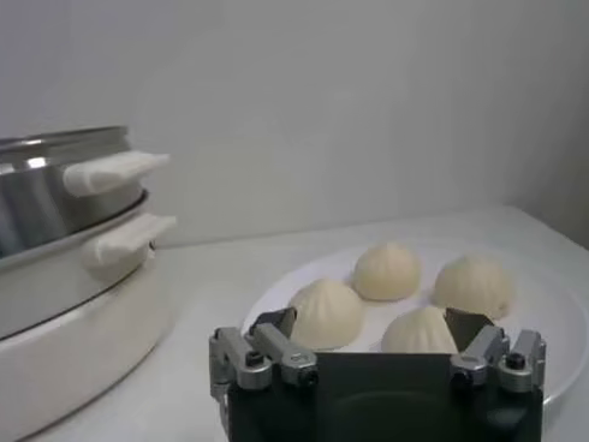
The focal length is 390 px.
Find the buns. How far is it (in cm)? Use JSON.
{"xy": [387, 270], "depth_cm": 43.1}
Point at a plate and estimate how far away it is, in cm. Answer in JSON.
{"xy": [564, 324], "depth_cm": 35.7}
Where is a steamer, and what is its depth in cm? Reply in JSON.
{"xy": [47, 242], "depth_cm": 29.5}
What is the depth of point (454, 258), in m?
0.523
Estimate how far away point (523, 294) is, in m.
0.423
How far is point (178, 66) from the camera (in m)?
0.609
